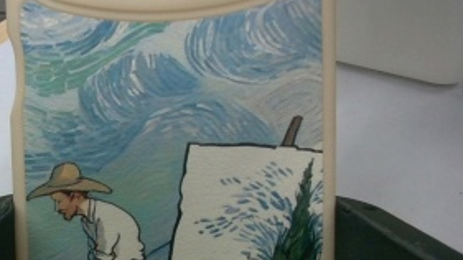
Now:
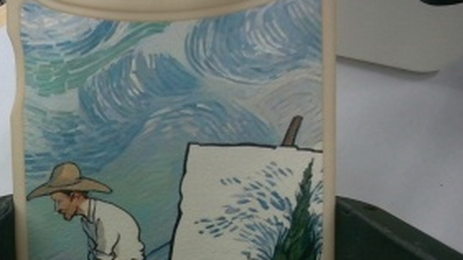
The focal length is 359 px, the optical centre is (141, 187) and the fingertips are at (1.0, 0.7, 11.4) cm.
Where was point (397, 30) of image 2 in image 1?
[415, 40]
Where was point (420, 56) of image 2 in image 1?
[439, 68]
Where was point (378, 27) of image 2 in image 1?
[395, 37]
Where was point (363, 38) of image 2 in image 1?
[379, 48]
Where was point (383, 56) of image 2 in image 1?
[400, 67]
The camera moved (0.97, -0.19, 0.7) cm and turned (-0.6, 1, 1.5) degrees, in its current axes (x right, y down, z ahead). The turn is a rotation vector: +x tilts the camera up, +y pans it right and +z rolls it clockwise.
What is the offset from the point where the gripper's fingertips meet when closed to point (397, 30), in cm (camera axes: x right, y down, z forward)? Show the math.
In image 1: (415, 40)
Lens distortion: small
Without the rotation = (415, 40) rotated by (0.6, -1, -1.5) degrees = (402, 31)
Shift in x = 402 - 397 = 5 px, too small to triangulate
Depth by eye ~ 21.6 cm
Right of the camera ~ 15.6 cm
Down from the camera ~ -9.6 cm
Offset = (right, down, depth) - fingertips = (15.6, -9.6, 21.6) - (1.0, 0.7, 11.4) = (14.6, -10.3, 10.2) cm
Between the fingers? no
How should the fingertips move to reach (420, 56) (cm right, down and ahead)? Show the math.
In image 1: (439, 68)
Lens distortion: small
Without the rotation = (439, 68) rotated by (0.6, -1, -1.5) degrees = (426, 58)
Shift in x = 426 - 420 = 6 px, too small to triangulate
Depth by eye ~ 21.9 cm
Right of the camera ~ 17.2 cm
Down from the camera ~ -8.1 cm
Offset = (right, down, depth) - fingertips = (17.2, -8.1, 21.9) - (1.0, 0.7, 11.4) = (16.2, -8.8, 10.5) cm
Between the fingers? no
